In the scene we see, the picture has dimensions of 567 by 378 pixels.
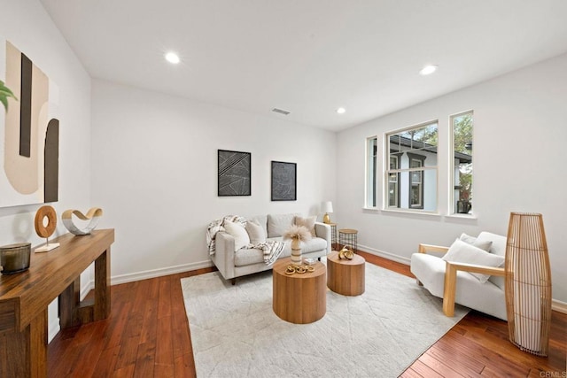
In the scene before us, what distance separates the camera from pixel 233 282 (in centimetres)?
275

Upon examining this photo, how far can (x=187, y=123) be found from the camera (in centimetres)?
325

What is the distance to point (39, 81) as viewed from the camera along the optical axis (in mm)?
1542

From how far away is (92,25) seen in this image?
1.83 m

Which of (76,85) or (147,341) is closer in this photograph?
(147,341)

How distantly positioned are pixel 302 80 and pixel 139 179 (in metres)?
2.64

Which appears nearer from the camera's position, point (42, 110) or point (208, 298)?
point (42, 110)

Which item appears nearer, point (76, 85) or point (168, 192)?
point (76, 85)

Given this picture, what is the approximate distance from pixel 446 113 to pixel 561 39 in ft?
3.90

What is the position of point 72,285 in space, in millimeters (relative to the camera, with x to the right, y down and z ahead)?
(-1931, 882, 1887)

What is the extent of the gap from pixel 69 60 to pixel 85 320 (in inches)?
101

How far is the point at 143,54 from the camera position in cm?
221

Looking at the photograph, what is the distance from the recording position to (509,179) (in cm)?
253

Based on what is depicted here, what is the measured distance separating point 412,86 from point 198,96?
3.12 meters

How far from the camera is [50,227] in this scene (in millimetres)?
1503

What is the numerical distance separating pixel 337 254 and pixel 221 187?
2.13 meters

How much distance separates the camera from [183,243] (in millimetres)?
3207

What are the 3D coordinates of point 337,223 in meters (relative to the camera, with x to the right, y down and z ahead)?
(1.30, 0.82, 4.91)

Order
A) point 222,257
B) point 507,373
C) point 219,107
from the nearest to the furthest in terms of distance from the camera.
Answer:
point 507,373
point 222,257
point 219,107

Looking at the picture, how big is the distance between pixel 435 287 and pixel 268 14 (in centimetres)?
309

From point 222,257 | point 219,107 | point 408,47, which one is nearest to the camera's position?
point 408,47

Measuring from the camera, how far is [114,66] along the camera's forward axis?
244 centimetres

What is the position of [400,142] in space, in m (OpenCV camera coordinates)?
(2.20, -0.89, 3.89)
